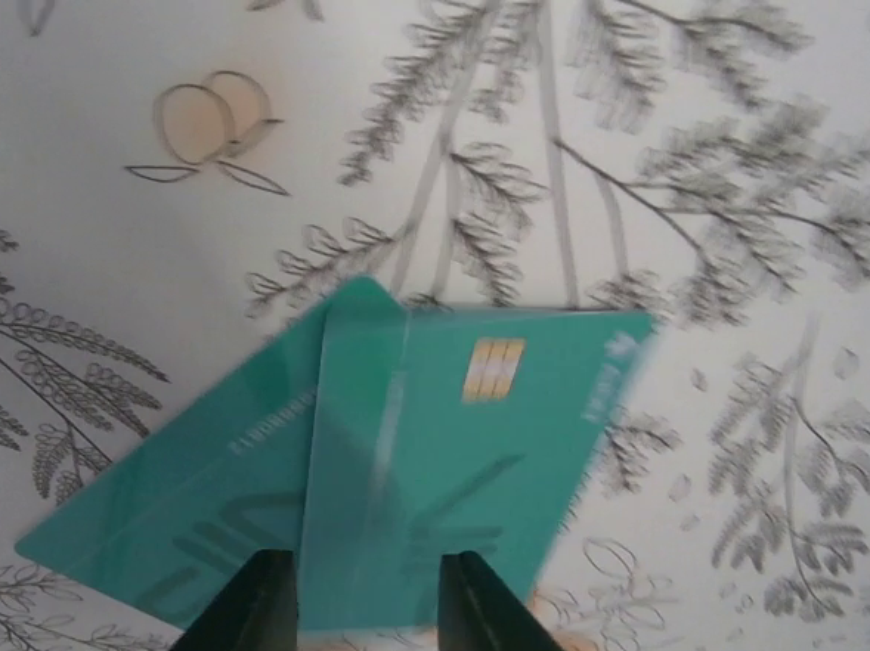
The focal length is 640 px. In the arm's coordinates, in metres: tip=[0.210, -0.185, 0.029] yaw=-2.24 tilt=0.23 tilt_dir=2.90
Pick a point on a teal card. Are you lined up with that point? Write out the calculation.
Teal card: at (197, 502)
Where the gripper would land: (357, 465)
Offset right in the picture ≈ -0.029 m
Offset up in the picture ≈ -0.007 m
Picture right, in the arm's axes = (cos(yaw), sin(yaw)) = (cos(-2.24), sin(-2.24)) = (-0.620, -0.784)
Picture up, in the arm's axes = (-sin(yaw), cos(yaw)) = (0.784, -0.620)
Move = offset right × picture right + offset up × picture up = -0.029 × (-0.620, -0.784) + (-0.007) × (0.784, -0.620) = (0.012, 0.027) m
New position = tip + move = (0.210, -0.185) + (0.012, 0.027) = (0.222, -0.158) m
Length of the move = √(0.012² + 0.027²) = 0.030 m
Lined up (within 0.02 m)? 0.030 ≥ 0.02, so no
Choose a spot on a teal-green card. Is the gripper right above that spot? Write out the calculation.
Teal-green card: at (467, 397)
Where the gripper would land: (357, 465)
Offset right in the picture ≈ 0.019 m
Offset up in the picture ≈ 0.013 m
Picture right, in the arm's axes = (cos(yaw), sin(yaw)) = (cos(-2.24), sin(-2.24)) = (-0.620, -0.784)
Picture up, in the arm's axes = (-sin(yaw), cos(yaw)) = (0.784, -0.620)
Move = offset right × picture right + offset up × picture up = 0.019 × (-0.620, -0.784) + 0.013 × (0.784, -0.620) = (-0.002, -0.023) m
New position = tip + move = (0.210, -0.185) + (-0.002, -0.023) = (0.208, -0.208) m
Length of the move = √((-0.002)² + (-0.023)²) = 0.023 m
Lined up (within 0.02 m)? 0.023 ≥ 0.02, so no
